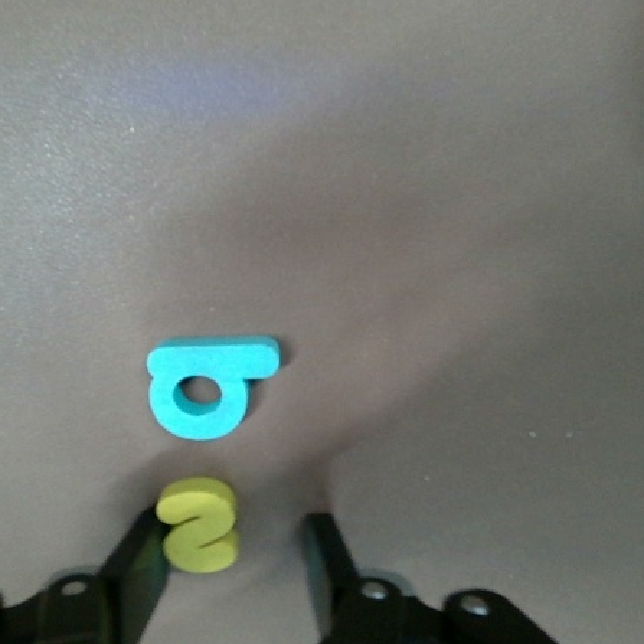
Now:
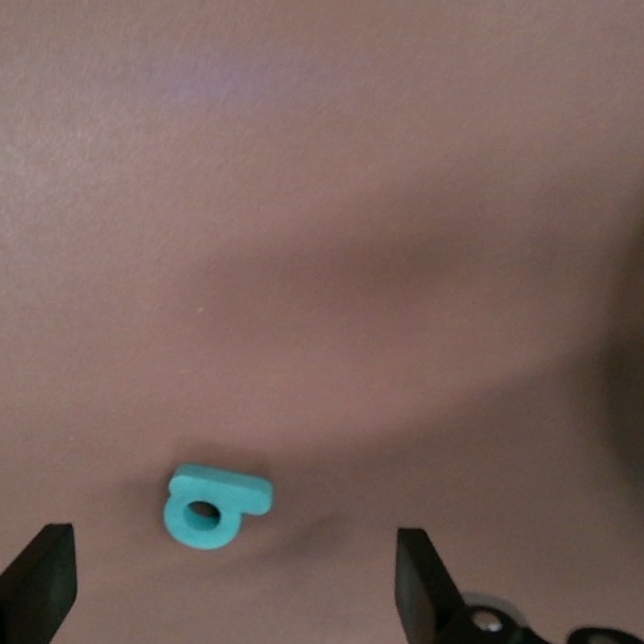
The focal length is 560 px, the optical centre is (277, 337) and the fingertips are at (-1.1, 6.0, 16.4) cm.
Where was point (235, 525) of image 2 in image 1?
[241, 398]
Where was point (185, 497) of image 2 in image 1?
[171, 375]
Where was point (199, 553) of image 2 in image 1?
[201, 445]
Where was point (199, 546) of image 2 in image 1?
[201, 437]
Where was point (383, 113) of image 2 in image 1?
out of view
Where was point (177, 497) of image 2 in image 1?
[162, 377]
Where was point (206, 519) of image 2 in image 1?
[205, 402]
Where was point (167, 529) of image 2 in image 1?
[158, 421]
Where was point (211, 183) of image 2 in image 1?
out of view
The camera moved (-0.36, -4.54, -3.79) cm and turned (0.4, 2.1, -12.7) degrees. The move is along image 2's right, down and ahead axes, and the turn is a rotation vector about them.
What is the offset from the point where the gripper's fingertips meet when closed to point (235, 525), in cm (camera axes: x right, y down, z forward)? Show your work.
Match in image 1: (241, 398)
Lens distortion: small
Corrected for the turn = (241, 398) rotated by (-0.4, -2.1, 12.7) degrees = (207, 390)
Shift in y = 390 - 525 = -135 px
Pixels from centre = 390 - 337 = 53 px
Depth = (focal length × move down - pixels from centre × move ahead) / shift = (560 × (-4.54) - 53 × (-3.79)) / (-135) = (-2542.4 - (-200.87)) / (-135) = -2341.53 / (-135) = 17.3 cm
Right of the camera = (x - centre x) × depth / focal length = (235 - 277) × 17.3 / 560 = -1.3 cm
Down from the camera = (y - centre y) × depth / focal length = (525 - 337) × 17.3 / 560 = 5.8 cm
Offset = (right, down, depth) - fingertips = (-1.3, 5.8, 17.3) - (-1.1, 6.0, 16.4) = (-0.2, -0.2, 0.9) cm
If I closed now, would that point be between the fingertips? maybe
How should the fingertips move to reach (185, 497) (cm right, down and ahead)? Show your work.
Match in image 1: (171, 375)
Lens distortion: small
Corrected for the turn = (171, 375) rotated by (-0.4, -2.1, 12.7) degrees = (143, 352)
Shift in y = 352 - 497 = -145 px
Pixels from centre = 352 - 337 = 15 px
Depth = (focal length × move down - pixels from centre × move ahead) / shift = (560 × (-4.54) - 15 × (-3.79)) / (-145) = (-2542.4 - (-56.85)) / (-145) = -2485.55 / (-145) = 17.1 cm
Right of the camera = (x - centre x) × depth / focal length = (185 - 277) × 17.1 / 560 = -2.8 cm
Down from the camera = (y - centre y) × depth / focal length = (497 - 337) × 17.1 / 560 = 4.9 cm
Offset = (right, down, depth) - fingertips = (-2.8, 4.9, 17.1) - (-1.1, 6.0, 16.4) = (-1.7, -1.1, 0.7) cm
If I closed now, would that point be between the fingertips? maybe
